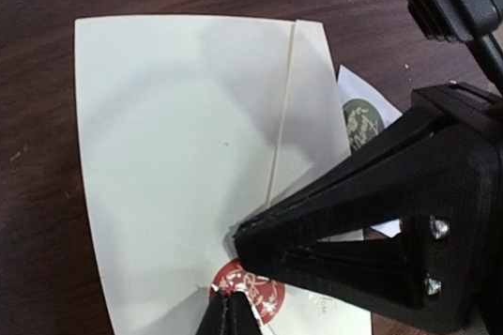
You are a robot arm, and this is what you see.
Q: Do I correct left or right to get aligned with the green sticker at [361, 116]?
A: right
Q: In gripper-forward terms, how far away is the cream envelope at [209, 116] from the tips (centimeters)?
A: 4.6
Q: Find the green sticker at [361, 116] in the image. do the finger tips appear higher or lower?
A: Lower.
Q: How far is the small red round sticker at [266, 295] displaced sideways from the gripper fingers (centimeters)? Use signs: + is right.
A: +1.4
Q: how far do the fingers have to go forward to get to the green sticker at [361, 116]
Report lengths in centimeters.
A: 7.4
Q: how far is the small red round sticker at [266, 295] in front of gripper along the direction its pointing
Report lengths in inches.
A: 0.5
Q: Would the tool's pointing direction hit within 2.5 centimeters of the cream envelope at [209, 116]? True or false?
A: False.
